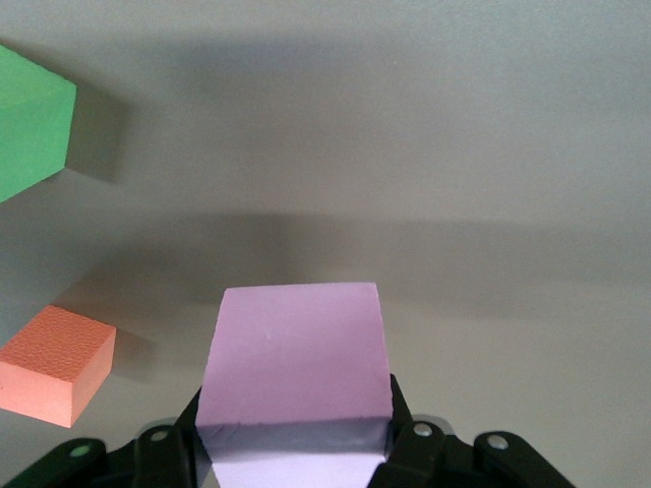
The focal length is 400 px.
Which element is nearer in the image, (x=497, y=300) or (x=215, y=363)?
(x=215, y=363)

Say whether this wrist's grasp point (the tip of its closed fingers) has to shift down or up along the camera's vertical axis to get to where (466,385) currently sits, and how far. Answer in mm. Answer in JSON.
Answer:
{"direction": "down", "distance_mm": 59}

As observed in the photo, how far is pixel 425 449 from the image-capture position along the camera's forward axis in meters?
0.103

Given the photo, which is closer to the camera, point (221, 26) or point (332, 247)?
point (221, 26)

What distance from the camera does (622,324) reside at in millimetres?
280

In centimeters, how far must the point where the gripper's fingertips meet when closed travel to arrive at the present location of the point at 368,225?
12.7

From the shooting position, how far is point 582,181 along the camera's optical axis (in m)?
0.229

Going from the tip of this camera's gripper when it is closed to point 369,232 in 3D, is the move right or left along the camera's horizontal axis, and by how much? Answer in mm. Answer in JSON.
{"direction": "right", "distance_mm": 39}

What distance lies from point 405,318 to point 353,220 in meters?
0.093

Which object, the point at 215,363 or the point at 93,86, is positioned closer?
the point at 215,363

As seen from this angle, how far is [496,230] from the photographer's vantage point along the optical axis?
0.827ft

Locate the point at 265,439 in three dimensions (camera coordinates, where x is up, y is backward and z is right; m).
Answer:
(-0.060, -0.120, -0.019)

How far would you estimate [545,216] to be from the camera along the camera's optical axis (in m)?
0.243

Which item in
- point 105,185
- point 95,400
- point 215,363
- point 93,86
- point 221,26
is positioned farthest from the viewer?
point 95,400

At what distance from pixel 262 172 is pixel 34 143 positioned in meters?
0.129

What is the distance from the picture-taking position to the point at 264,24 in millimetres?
204

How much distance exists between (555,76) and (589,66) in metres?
0.016

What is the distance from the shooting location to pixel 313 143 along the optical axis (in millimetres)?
236

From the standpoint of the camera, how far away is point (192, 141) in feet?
0.799

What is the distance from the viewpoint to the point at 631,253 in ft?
0.820

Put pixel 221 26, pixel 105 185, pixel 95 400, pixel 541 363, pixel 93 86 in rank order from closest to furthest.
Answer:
pixel 221 26 → pixel 93 86 → pixel 105 185 → pixel 541 363 → pixel 95 400

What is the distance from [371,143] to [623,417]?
0.320 m

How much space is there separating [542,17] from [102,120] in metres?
0.253

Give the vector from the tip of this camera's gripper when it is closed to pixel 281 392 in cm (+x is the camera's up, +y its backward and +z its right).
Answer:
(1.3, 3.8, -0.4)

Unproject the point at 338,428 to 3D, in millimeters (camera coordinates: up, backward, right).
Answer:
(-56, -119, 3)

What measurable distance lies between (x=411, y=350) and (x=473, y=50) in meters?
0.219

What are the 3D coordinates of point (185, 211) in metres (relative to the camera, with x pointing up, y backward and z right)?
(0.023, -0.272, -0.098)
